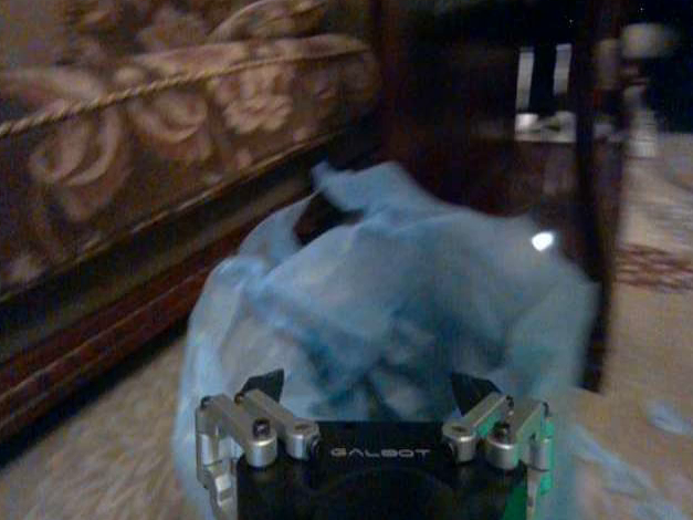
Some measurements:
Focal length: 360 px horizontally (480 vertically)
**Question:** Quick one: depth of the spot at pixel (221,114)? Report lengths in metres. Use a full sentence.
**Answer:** Relative to the camera, the spot at pixel (221,114) sits at a depth of 0.742 metres.

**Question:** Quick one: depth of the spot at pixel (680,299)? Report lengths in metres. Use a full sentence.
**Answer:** Relative to the camera, the spot at pixel (680,299) sits at a depth of 0.787 metres.

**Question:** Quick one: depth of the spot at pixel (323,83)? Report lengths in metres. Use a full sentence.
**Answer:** Relative to the camera, the spot at pixel (323,83) sits at a depth of 0.992 metres.

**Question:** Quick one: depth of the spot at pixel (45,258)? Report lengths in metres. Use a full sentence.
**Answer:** Relative to the camera, the spot at pixel (45,258) sits at a depth of 0.529 metres.

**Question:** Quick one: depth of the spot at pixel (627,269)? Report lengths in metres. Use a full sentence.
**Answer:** Relative to the camera, the spot at pixel (627,269) sits at a depth of 0.895 metres.

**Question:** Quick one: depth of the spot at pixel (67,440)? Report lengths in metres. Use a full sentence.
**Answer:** Relative to the camera, the spot at pixel (67,440) sits at a depth of 0.668 metres.

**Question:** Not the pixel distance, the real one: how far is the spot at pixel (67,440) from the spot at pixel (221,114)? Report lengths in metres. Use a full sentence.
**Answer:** From the spot at pixel (67,440) to the spot at pixel (221,114) it is 0.546 metres.

